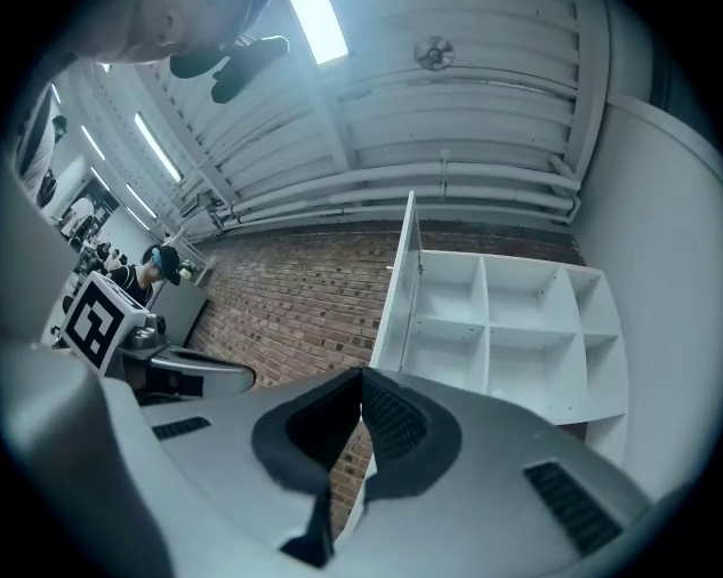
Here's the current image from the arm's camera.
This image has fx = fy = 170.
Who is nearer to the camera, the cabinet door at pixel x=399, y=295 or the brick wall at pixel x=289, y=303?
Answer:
The cabinet door.
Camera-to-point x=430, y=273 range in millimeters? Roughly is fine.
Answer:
852 millimetres.
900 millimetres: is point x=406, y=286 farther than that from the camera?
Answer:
No.
